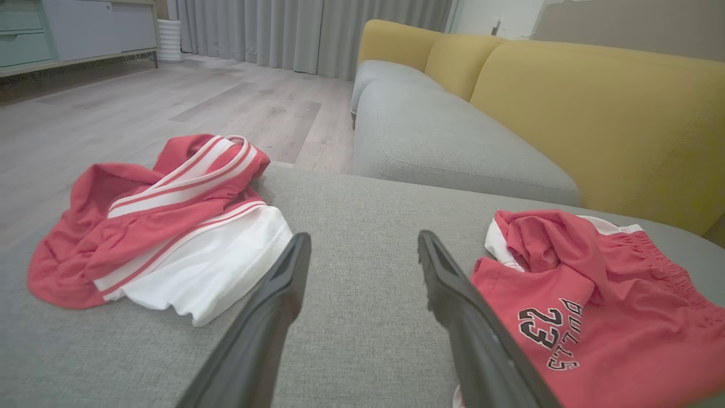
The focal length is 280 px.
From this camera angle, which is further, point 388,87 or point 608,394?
point 388,87

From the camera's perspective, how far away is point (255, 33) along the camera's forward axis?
317.6 centimetres

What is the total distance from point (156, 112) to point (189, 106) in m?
0.221

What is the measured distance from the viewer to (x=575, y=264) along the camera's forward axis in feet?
0.795

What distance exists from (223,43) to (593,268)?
408.6cm

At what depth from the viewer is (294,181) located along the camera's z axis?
0.391 meters

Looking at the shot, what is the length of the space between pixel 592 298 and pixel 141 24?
10.211 feet

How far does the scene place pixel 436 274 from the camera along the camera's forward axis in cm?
8.1

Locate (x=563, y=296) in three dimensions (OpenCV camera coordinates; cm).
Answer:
(16.4, 6.5, 22.0)

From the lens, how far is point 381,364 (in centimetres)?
18.9

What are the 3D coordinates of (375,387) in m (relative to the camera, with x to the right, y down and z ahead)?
(0.008, 0.111, 0.177)

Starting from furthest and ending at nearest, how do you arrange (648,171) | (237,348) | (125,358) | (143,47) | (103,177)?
(143,47) > (648,171) > (103,177) > (125,358) > (237,348)

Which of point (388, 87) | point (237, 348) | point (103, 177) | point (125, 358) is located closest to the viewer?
point (237, 348)

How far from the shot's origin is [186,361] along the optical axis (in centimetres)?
17.2

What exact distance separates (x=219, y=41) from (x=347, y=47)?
1.514 metres

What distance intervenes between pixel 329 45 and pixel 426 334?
377.5 centimetres

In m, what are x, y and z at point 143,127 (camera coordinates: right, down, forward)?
(-1.071, -0.434, 1.317)

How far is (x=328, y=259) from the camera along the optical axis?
26.0cm

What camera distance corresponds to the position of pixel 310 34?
3.204 metres

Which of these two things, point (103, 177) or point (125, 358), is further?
point (103, 177)

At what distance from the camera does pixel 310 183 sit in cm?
39.2

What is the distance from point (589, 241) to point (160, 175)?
41.5 cm

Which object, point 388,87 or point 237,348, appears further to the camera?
point 388,87
